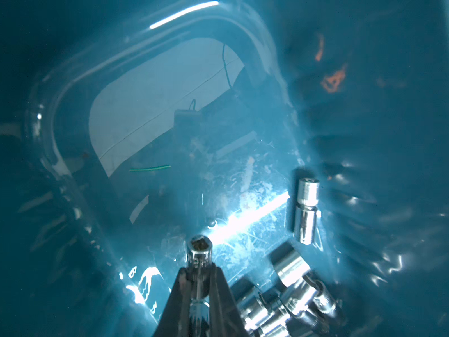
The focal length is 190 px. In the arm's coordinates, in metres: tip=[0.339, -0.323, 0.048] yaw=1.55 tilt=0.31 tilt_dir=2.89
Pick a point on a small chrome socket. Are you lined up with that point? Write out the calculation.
Small chrome socket: at (199, 252)
Going straight down, the gripper lands at: (199, 274)
Error right in the picture ≈ 0.000 m
Error up in the picture ≈ 0.016 m
Picture right, in the arm's axes = (cos(yaw), sin(yaw)) = (cos(1.55), sin(1.55)) = (0.021, 1.000)
Picture up, in the arm's axes = (-sin(yaw), cos(yaw)) = (-1.000, 0.021)
Move = error right · picture right + error up · picture up = 0.000 · (0.021, 1.000) + 0.016 · (-1.000, 0.021) = (-0.016, 0.000) m
New position = tip + move = (0.339, -0.323) + (-0.016, 0.000) = (0.323, -0.323) m
Distance to move = √((-0.016)² + 0.000²) = 0.016 m
Lined up (within 0.02 m)? 0.016 < 0.02, so yes
